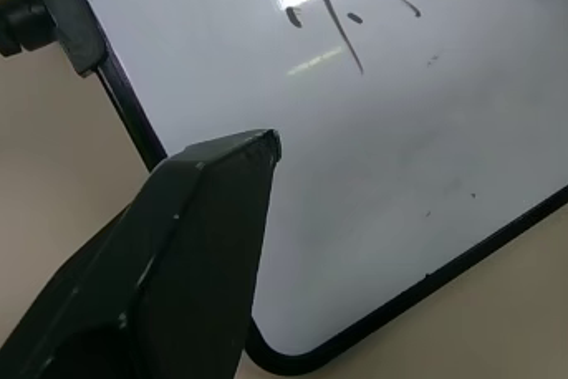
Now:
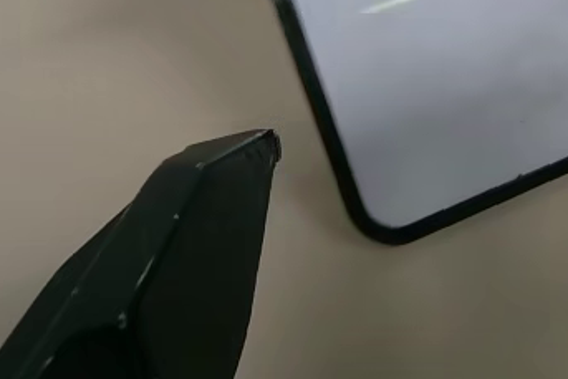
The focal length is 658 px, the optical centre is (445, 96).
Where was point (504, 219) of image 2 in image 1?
[417, 320]
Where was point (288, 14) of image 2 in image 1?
[153, 150]
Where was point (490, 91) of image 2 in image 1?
[384, 194]
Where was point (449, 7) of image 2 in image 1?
[329, 114]
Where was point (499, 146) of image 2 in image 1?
[400, 250]
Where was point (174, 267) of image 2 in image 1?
on the gripper
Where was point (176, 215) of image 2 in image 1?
on the gripper
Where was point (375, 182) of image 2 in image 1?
[271, 312]
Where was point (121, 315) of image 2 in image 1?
on the gripper
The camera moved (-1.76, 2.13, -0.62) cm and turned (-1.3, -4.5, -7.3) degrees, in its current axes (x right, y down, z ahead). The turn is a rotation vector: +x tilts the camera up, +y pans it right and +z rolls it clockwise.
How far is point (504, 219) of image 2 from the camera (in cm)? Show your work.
Same point in image 1: (417, 320)
Lens distortion: small
With the camera's turn undone = (417, 320) rotated by (1.3, 4.5, 7.3) degrees = (442, 301)
Parallax in y = 301 − 219 = 82 px
Pixels from centre = 301 − 96 = 205 px
Depth = (focal length × move down − pixels from centre × move ahead) ÷ parallax = (658 × 2.13 − 205 × (-0.62)) ÷ 82 = (1401.54 − (-127.1)) ÷ 82 = 1528.64 ÷ 82 = 18.6 cm
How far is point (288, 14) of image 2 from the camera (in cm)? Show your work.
Same point in image 1: (153, 150)
Lens distortion: small
With the camera's turn undone = (153, 150) rotated by (1.3, 4.5, 7.3) degrees = (210, 100)
Parallax in y = 100 − 14 = 86 px
Pixels from centre = 100 − 96 = 4 px
Depth = (focal length × move down − pixels from centre × move ahead) ÷ parallax = (658 × 2.13 − 4 × (-0.62)) ÷ 86 = (1401.54 − (-2.48)) ÷ 86 = 1404.02 ÷ 86 = 16.3 cm
